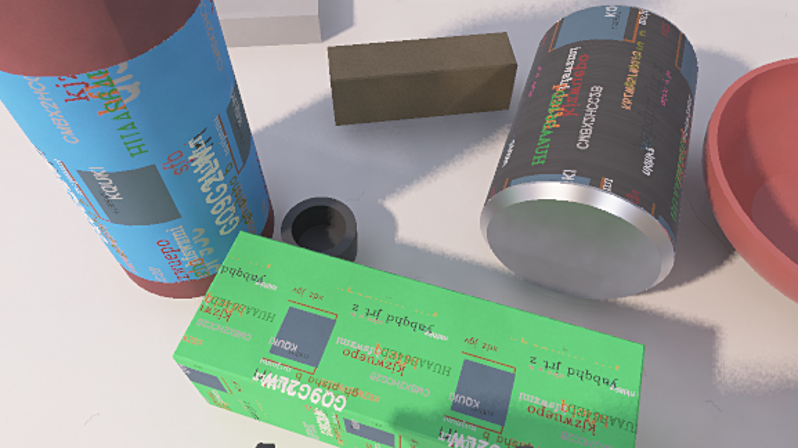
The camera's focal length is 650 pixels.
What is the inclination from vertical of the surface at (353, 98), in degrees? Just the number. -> 0
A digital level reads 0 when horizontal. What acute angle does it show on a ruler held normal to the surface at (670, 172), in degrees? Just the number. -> 45
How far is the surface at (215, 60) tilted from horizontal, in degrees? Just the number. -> 90
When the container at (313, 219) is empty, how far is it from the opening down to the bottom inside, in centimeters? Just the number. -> 1.5
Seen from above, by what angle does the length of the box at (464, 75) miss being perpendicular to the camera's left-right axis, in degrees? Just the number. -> 83
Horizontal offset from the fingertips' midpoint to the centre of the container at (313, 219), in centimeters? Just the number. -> 11.5
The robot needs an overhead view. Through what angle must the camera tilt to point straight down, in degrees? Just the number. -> 32
